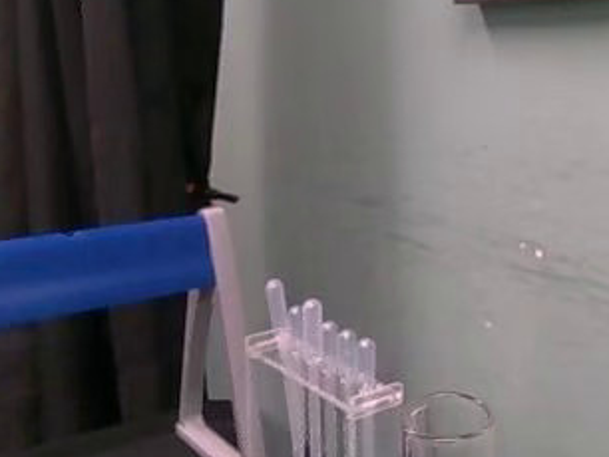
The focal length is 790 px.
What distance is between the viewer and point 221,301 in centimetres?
78.1

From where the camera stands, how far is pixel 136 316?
1085 millimetres

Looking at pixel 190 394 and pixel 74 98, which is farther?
pixel 74 98

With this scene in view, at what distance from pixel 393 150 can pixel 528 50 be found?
299 mm

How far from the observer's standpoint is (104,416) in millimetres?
1244

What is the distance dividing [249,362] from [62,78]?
2.059ft

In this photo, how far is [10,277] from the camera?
0.684 metres

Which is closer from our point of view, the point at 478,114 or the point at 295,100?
the point at 478,114

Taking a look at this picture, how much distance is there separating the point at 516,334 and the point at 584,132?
27.5 cm

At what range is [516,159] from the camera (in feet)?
3.006

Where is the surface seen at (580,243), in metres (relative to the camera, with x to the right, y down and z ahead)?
(0.308, 0.017, 0.846)

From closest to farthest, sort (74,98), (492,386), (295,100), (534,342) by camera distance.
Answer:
(534,342)
(492,386)
(74,98)
(295,100)

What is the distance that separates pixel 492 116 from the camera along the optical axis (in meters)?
0.945

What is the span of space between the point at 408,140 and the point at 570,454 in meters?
0.470

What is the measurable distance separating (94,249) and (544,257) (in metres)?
0.497

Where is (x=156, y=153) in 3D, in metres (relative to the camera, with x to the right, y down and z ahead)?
(-0.194, -0.099, 1.074)

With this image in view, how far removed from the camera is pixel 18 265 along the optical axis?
68.8cm

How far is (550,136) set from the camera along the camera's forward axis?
86.6 centimetres

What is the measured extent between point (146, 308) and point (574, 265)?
1.850ft

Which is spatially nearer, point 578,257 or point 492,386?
point 578,257

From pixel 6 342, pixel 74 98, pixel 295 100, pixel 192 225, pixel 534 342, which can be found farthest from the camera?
pixel 295 100

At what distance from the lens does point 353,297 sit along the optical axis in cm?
127.6

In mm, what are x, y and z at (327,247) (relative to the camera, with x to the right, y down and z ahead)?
(41, 32, 1334)
